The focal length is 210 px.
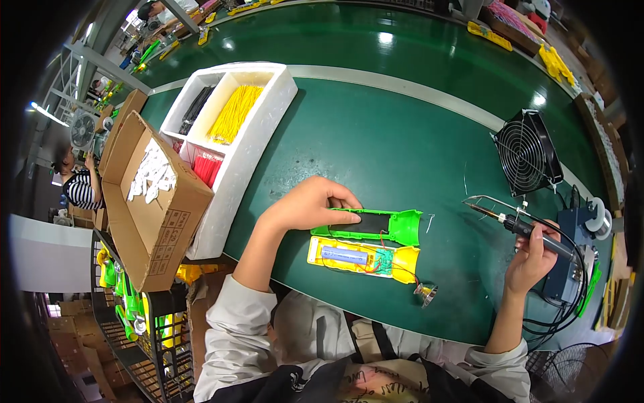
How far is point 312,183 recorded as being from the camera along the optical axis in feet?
0.908

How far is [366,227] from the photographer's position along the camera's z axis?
0.300m

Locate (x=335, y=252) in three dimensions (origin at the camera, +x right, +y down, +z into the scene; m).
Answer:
(0.019, 0.071, 0.282)

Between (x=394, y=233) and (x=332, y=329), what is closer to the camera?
(x=394, y=233)

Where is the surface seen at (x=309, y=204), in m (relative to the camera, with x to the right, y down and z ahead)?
(-0.016, 0.003, 0.267)

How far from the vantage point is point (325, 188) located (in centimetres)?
27.5

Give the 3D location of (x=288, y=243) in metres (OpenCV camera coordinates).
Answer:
(-0.054, 0.068, 0.327)

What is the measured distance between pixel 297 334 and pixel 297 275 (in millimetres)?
218

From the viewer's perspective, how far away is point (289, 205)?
268mm

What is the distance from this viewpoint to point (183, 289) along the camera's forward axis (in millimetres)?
361

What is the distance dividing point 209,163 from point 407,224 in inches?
13.10

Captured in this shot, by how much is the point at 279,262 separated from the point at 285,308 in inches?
8.33

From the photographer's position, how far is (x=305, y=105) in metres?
0.375

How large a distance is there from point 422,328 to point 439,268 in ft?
0.332

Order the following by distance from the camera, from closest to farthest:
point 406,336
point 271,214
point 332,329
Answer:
point 271,214 < point 406,336 < point 332,329

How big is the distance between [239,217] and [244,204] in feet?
0.089

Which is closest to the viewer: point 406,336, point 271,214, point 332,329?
point 271,214

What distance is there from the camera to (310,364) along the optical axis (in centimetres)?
26.2

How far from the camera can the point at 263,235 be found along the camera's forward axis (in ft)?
0.868

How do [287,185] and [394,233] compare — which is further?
[287,185]

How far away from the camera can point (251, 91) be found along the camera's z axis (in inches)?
14.33

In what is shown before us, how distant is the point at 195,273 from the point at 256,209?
0.258 meters
